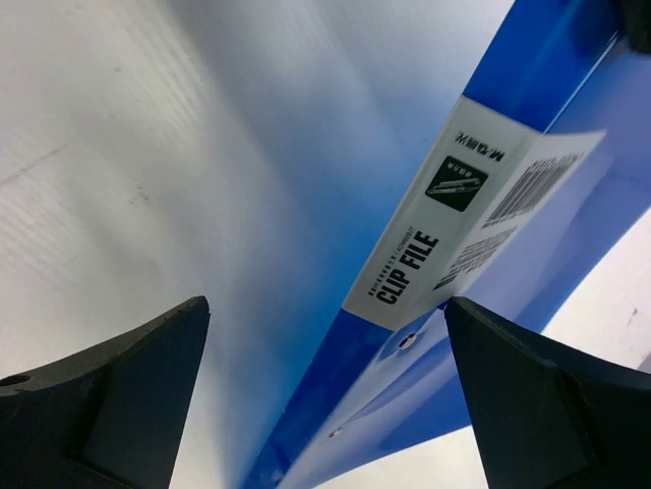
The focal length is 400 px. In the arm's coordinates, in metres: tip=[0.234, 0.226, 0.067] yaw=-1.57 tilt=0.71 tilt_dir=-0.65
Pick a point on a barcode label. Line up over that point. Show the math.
Barcode label: pixel (473, 257)
Where the gripper would land: (325, 310)
Offset right in the image ~ 0.036 m
Offset up in the image ~ 0.025 m
Image right, in the arm's axes = (cos(yaw), sin(yaw)) = (cos(-1.57), sin(-1.57)) = (0.001, -1.000)
Image up, in the arm's axes = (-sin(yaw), cos(yaw)) = (1.000, 0.001)
Move = offset right * image right + offset up * image up = 0.036 * (0.001, -1.000) + 0.025 * (1.000, 0.001) = (0.025, -0.036) m
Target = tip + move = (0.234, 0.226) + (0.025, -0.036) = (0.259, 0.190) m
Distance to move = sqrt(0.025**2 + (-0.036)**2) = 0.044 m
Lined up already (within 0.02 m)? 0.044 >= 0.02, so no
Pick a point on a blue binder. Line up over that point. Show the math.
Blue binder: pixel (580, 73)
Where the gripper would land: (325, 310)
Offset right in the image ~ 0.029 m
Offset up in the image ~ 0.076 m
Image right, in the arm's axes = (cos(yaw), sin(yaw)) = (cos(-1.57), sin(-1.57)) = (0.001, -1.000)
Image up, in the arm's axes = (-sin(yaw), cos(yaw)) = (1.000, 0.001)
Move = offset right * image right + offset up * image up = 0.029 * (0.001, -1.000) + 0.076 * (1.000, 0.001) = (0.076, -0.029) m
Target = tip + move = (0.234, 0.226) + (0.076, -0.029) = (0.310, 0.197) m
Distance to move = sqrt(0.076**2 + (-0.029)**2) = 0.081 m
Lined up already (within 0.02 m)? 0.081 >= 0.02, so no
